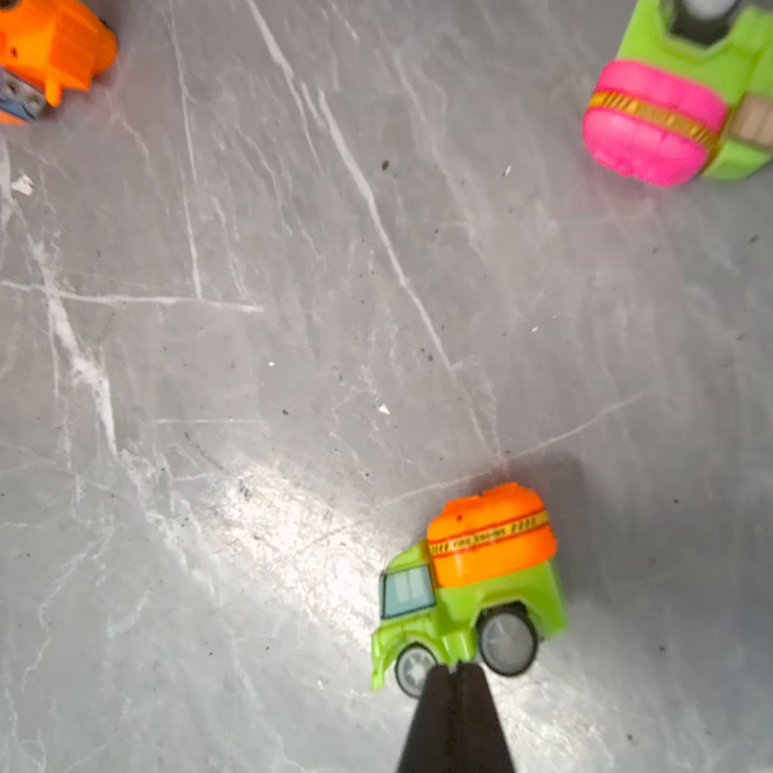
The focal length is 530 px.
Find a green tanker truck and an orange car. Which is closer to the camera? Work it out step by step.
Green tanker truck: at (473, 587), depth ~ 11.8 cm
Orange car: at (5, 45), depth ~ 14.4 cm
Comparison: 11.8 < 14.4
Answer: green tanker truck
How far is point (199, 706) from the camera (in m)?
0.157
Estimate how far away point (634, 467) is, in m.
0.137
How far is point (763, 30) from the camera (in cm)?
10.6
